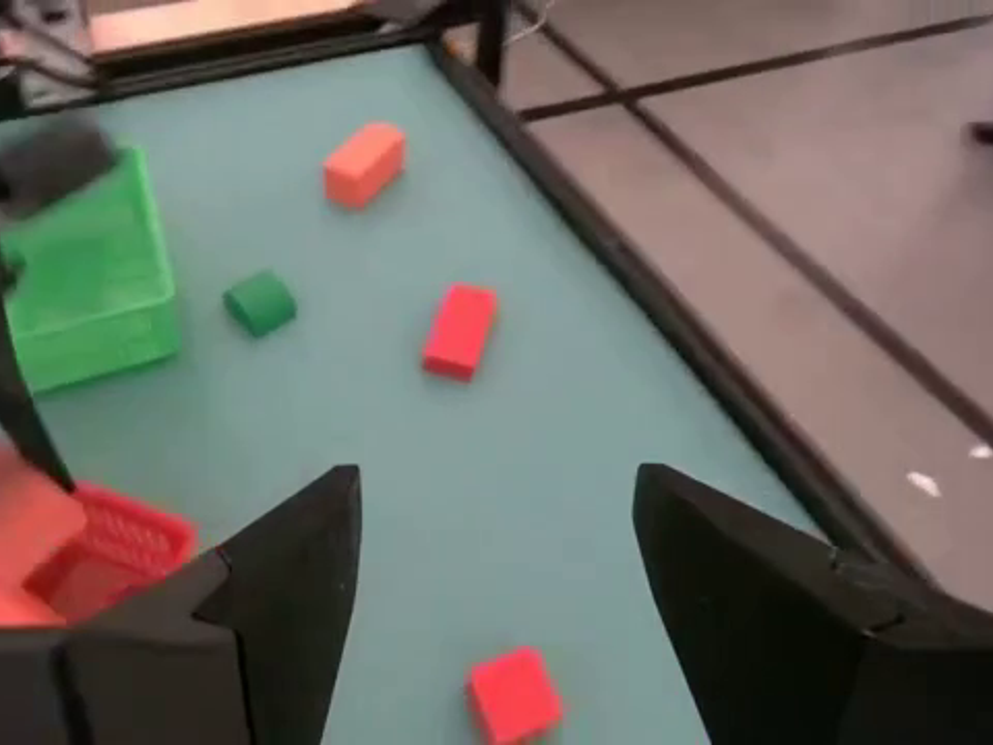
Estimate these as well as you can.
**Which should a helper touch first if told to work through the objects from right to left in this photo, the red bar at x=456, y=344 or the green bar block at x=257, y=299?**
the red bar

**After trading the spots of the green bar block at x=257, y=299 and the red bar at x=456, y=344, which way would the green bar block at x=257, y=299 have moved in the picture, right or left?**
right

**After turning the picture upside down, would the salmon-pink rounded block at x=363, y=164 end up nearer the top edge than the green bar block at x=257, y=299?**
no

